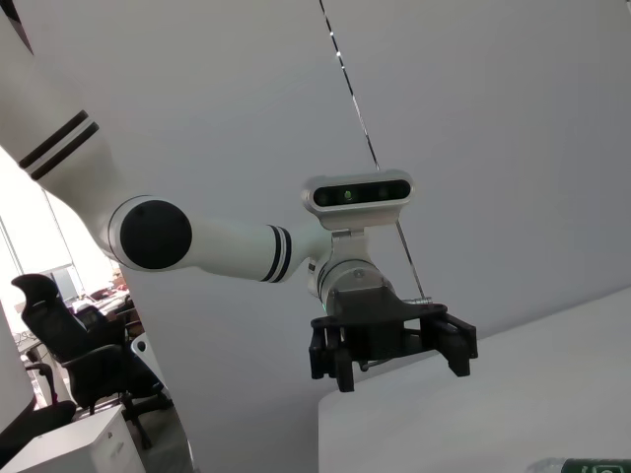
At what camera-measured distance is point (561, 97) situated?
85.7 cm

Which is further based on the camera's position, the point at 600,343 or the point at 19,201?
the point at 19,201

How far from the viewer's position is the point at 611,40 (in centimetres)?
84.7

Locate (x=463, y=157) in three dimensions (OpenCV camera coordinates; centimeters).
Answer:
(20.6, -11.7, 87.0)

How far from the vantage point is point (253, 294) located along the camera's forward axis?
2.883ft

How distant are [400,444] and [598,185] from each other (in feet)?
1.610

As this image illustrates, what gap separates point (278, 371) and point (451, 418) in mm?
307

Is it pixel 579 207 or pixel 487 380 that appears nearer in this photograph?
pixel 487 380

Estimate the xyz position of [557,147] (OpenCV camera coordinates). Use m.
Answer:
(0.339, -0.130, 0.867)

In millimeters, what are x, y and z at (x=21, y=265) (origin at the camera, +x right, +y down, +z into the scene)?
(-2317, 216, 4645)

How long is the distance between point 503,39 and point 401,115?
0.571 feet

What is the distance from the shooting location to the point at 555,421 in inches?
22.93

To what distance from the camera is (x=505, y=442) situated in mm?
576

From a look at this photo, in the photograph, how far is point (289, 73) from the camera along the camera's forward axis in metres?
0.849

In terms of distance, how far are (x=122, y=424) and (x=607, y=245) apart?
178.4cm

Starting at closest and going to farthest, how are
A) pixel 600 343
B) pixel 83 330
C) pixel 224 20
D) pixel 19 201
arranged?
1. pixel 600 343
2. pixel 224 20
3. pixel 83 330
4. pixel 19 201

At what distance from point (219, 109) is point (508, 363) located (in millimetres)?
520

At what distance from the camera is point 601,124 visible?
0.861 metres

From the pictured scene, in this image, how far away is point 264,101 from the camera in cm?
85.3

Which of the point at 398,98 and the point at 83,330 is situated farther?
the point at 83,330

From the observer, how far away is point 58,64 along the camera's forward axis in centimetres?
84.0

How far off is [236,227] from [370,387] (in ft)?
1.375

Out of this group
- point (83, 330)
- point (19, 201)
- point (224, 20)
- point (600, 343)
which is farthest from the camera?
point (19, 201)
